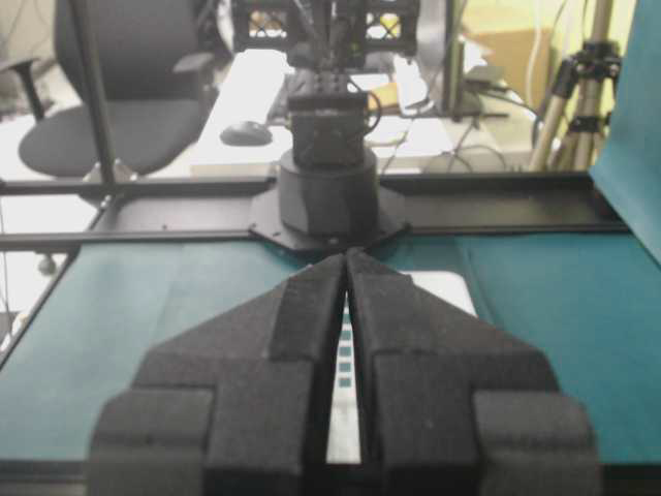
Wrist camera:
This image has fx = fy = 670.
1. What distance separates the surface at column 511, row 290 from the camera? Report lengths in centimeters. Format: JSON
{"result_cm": 70}
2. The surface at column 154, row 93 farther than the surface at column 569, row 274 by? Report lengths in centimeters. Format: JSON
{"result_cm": 129}
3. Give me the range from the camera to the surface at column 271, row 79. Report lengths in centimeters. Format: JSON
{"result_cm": 165}
